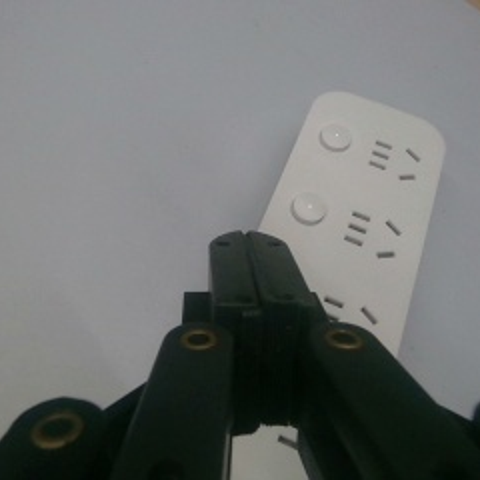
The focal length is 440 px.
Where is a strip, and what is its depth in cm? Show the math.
Pixel: (363, 201)
Opposite edges: (275, 191), (423, 240)
Size in the image = sqrt((423 - 275)^2 + (240 - 191)^2) = 156 px
Actual size ≈ 6.5 cm
Distance = focal length * actual size / size in the image = 440 * 6.5 / 156 = 18.3 cm
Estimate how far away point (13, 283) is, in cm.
19.8
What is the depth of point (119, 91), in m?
0.25
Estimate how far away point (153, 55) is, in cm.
26.3
